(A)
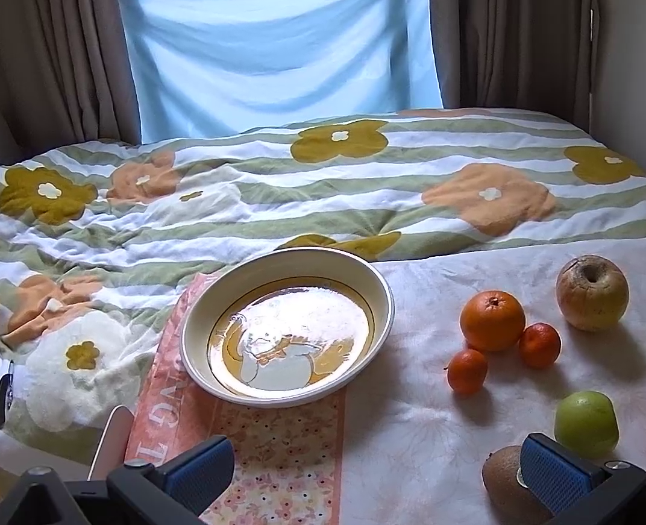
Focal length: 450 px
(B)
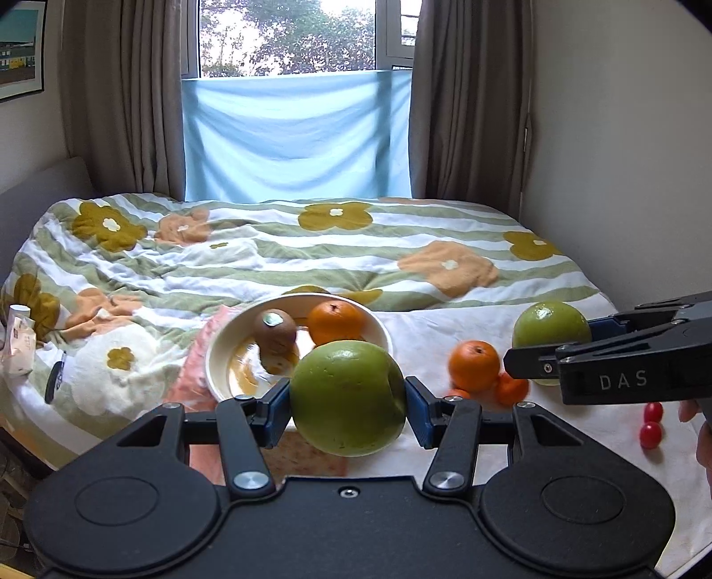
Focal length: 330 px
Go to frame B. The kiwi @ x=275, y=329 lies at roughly 356 millimeters from the camera.
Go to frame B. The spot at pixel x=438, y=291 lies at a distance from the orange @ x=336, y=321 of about 512 millimeters.
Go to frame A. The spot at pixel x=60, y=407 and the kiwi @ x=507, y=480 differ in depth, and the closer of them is the kiwi @ x=507, y=480.
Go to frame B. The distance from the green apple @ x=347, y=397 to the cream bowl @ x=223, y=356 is 272 millimeters.
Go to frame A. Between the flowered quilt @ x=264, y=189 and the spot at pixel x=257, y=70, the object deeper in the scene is the spot at pixel x=257, y=70.
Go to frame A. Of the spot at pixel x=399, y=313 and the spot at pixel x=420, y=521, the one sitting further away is the spot at pixel x=399, y=313.
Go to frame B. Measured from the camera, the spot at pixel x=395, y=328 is 417 millimeters away.
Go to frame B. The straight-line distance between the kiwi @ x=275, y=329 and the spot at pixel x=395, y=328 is 152 millimeters.
